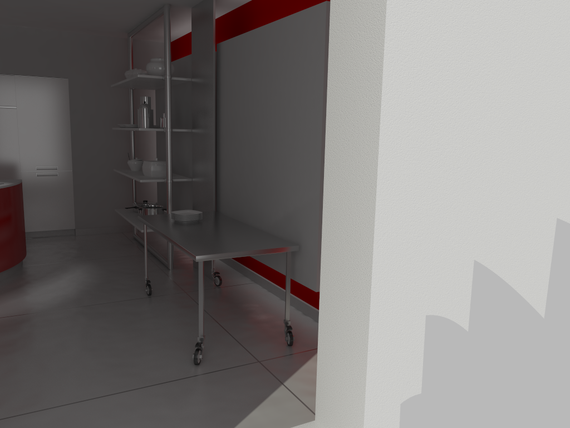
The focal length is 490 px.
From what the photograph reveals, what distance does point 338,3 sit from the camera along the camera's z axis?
1.66 m

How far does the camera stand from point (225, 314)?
12.8 ft

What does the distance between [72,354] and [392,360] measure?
2.28 m

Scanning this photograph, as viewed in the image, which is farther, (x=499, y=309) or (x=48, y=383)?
(x=48, y=383)

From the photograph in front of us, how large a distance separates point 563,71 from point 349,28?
908mm

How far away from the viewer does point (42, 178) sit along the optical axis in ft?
20.7

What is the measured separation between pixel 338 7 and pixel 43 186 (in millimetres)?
5697

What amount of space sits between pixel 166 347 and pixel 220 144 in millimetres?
1992

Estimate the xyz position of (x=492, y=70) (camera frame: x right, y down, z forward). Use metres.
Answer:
(0.72, -0.50, 1.71)

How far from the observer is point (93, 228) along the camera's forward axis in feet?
21.9

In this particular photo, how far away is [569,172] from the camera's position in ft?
6.63

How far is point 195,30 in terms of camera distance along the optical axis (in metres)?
4.76

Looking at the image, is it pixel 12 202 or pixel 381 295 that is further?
pixel 12 202

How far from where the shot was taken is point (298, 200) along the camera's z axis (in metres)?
3.36

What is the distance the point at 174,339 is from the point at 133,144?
3.61 meters

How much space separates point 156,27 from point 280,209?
338cm

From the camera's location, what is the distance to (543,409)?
7.20ft

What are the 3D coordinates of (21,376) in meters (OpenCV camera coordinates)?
(-1.52, 0.94, 2.85)

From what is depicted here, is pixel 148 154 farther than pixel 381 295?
Yes

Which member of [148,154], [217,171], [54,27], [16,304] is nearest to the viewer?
[16,304]

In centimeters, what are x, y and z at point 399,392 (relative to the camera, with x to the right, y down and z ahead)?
(40, 63, 174)

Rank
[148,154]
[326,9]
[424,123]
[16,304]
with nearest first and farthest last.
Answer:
[424,123] < [326,9] < [16,304] < [148,154]

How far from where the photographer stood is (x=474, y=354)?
1903mm
